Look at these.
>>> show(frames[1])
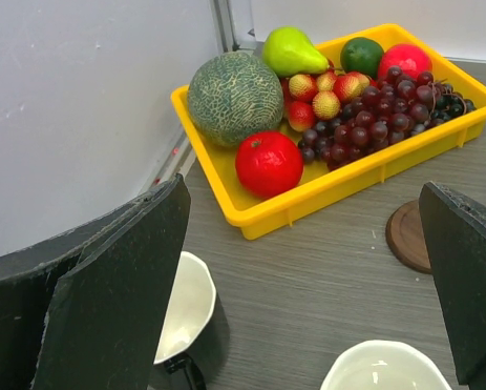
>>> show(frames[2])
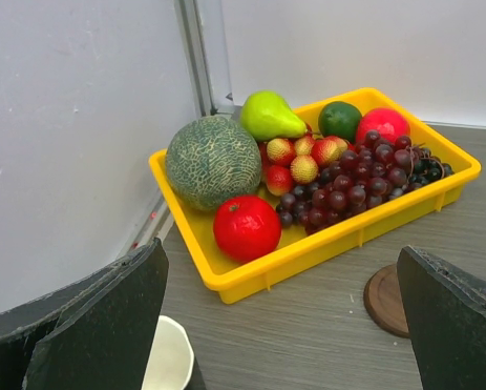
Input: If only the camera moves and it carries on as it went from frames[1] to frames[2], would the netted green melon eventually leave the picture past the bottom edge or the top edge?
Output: The bottom edge
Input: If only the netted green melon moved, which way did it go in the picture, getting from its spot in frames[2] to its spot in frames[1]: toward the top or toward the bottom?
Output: Toward the top
